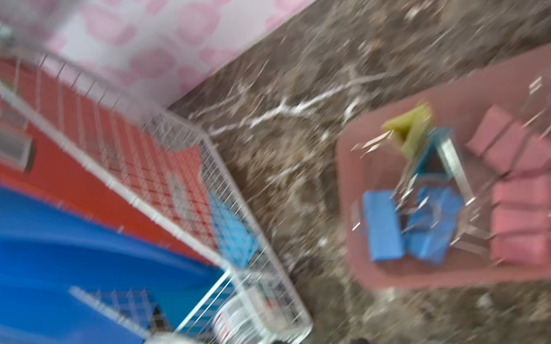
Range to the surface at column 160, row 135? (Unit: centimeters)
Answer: It's 40.6 cm away.
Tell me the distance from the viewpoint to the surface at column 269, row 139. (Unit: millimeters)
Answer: 363 mm or so.
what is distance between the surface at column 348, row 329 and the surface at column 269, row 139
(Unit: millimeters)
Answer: About 218 mm, straight-line.
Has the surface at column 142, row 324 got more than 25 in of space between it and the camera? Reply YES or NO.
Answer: NO.
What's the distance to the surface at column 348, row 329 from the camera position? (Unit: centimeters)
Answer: It's roughly 23.7 cm from the lens.
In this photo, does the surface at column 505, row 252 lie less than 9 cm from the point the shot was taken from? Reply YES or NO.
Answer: NO.
